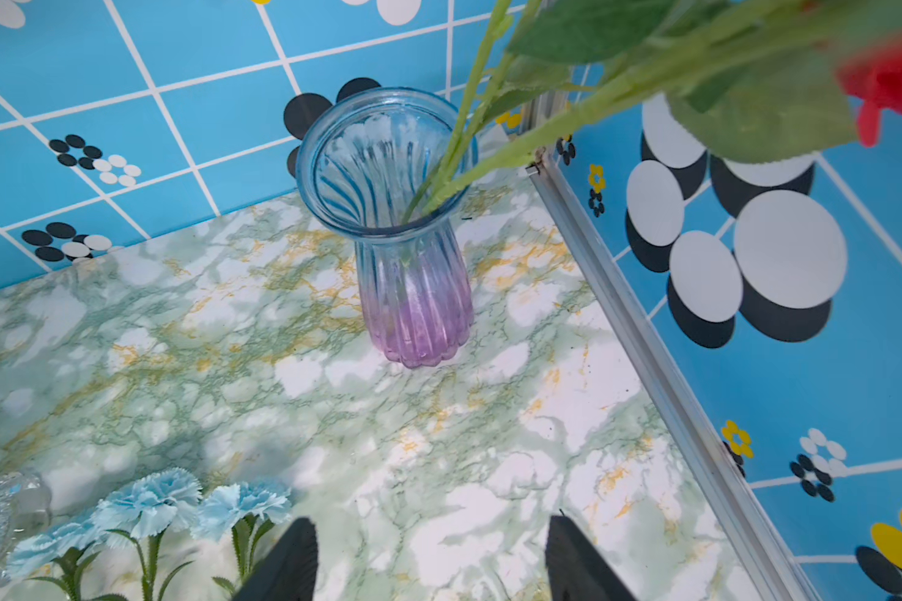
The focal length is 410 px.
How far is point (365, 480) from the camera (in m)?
0.363
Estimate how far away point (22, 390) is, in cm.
41.9
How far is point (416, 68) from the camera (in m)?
0.445
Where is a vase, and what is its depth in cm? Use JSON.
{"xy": [375, 145], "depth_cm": 25.2}
